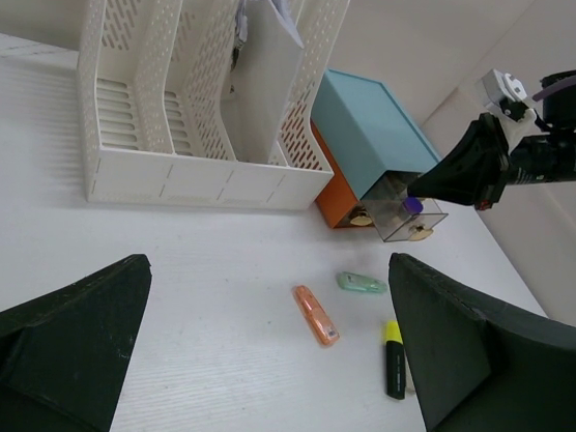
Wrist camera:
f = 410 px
The image puts pixel (56, 423) at a depth of 89 millimetres.
The image puts pixel (397, 330) at a depth of 573 millimetres.
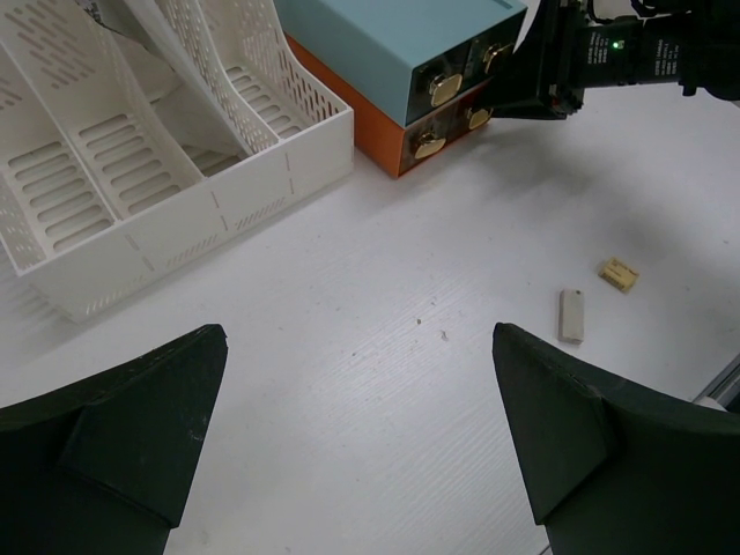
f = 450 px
The image puts pixel (133, 275) at a depth of 417 millimetres.
The image puts pixel (346, 508) at a depth of 354 millimetres.
